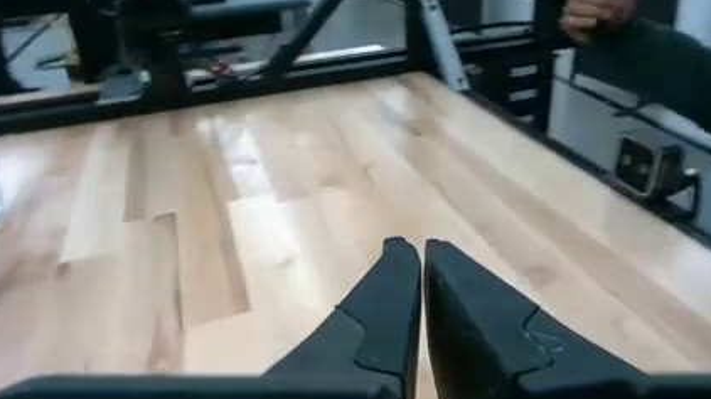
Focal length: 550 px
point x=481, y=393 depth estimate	70 millimetres.
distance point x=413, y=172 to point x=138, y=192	259 millimetres.
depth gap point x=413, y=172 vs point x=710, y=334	205 millimetres.
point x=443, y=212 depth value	454 millimetres.
